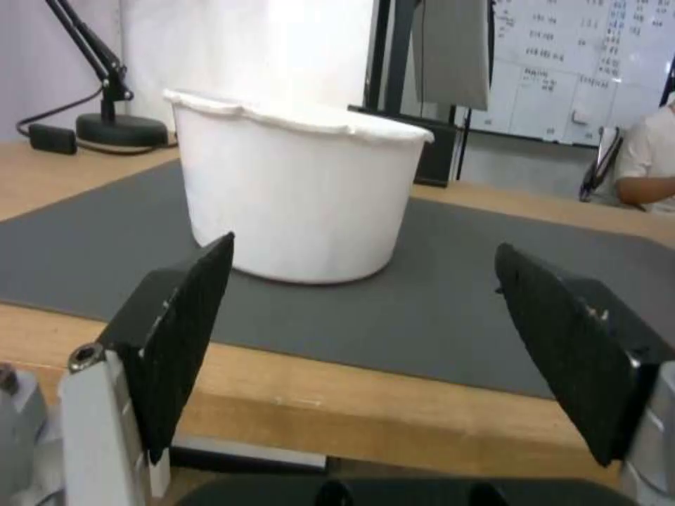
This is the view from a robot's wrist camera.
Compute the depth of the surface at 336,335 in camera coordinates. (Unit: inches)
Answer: 9.2in
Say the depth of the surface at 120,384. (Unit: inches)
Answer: 2.9in
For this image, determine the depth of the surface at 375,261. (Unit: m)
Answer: 0.302m
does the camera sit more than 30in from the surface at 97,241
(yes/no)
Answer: no
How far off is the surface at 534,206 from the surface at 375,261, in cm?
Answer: 51.3cm
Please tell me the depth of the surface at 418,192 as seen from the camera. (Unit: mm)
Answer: 618mm
